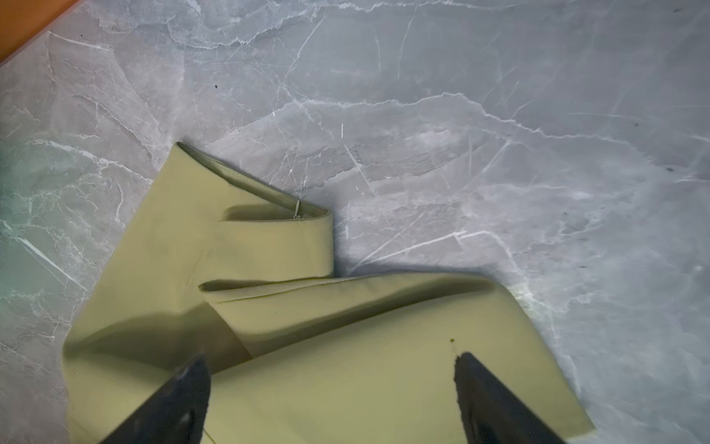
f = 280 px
The range from the camera to point (x=61, y=420) is 29 cm.
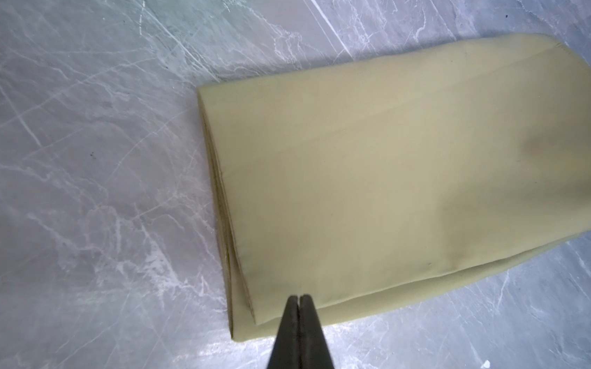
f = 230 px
The range from the camera to point (x=413, y=68) is 21 cm.
